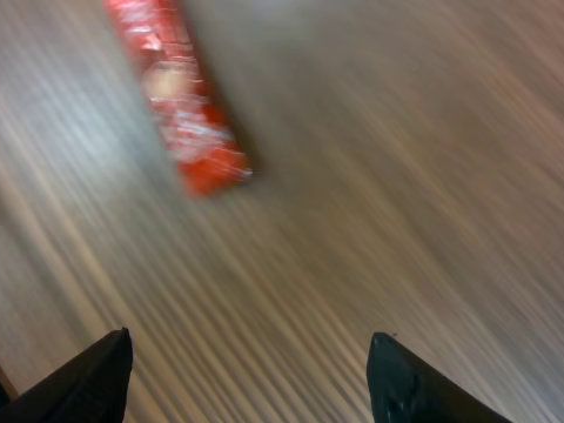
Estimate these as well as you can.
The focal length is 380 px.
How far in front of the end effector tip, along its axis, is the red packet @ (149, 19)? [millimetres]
About 122 millimetres.
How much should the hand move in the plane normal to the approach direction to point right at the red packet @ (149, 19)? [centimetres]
Move 4.6 centimetres to the left and 7.9 centimetres up.
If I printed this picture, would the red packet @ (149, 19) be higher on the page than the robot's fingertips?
Yes.
